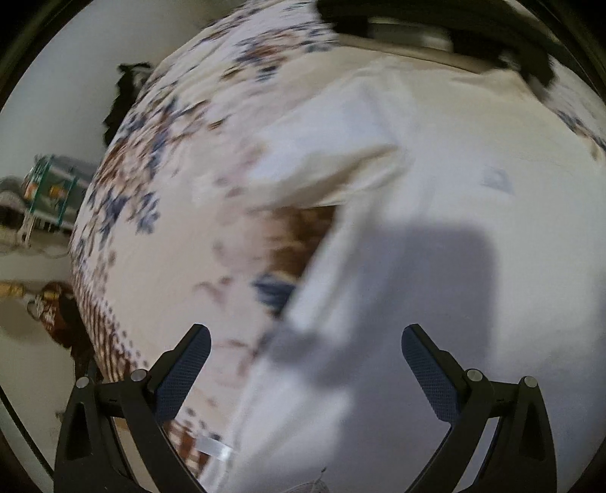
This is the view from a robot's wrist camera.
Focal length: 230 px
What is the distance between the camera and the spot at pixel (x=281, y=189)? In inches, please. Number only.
7.5
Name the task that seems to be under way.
Handling or folding a garment
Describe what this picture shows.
Two dark gripper fingers are held over a white garment spread on a floral cloth, with some dark fabric at the top and a few items off to the left.
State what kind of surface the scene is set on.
It is a surface covered with a floral-patterned cloth, probably a bed.
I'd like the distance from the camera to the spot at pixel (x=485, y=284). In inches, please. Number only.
5.1
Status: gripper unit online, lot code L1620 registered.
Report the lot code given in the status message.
The lot code is L1620.
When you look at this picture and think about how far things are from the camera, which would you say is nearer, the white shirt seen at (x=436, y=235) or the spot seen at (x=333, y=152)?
white shirt
